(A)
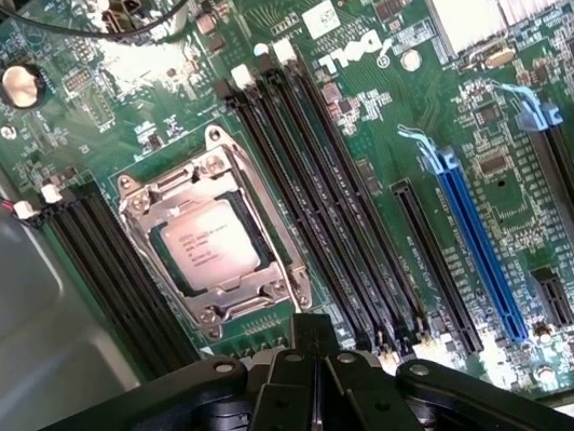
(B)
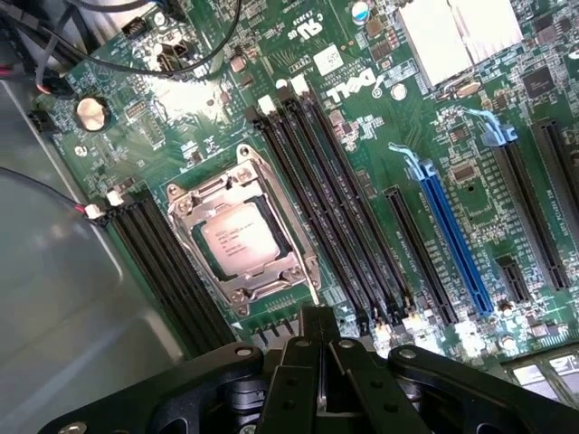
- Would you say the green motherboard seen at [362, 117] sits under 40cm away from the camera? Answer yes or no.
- yes
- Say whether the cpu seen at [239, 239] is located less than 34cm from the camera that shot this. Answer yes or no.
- yes
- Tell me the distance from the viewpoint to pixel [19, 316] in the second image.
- 18.2cm
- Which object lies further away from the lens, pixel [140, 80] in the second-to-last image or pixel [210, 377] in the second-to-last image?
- pixel [140, 80] in the second-to-last image
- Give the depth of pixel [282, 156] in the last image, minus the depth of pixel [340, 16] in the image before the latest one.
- 3.0cm
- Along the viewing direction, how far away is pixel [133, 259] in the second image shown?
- 25.2cm
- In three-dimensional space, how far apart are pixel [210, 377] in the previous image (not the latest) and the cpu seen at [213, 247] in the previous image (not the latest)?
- 11.7cm
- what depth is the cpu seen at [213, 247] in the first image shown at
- 21.4cm
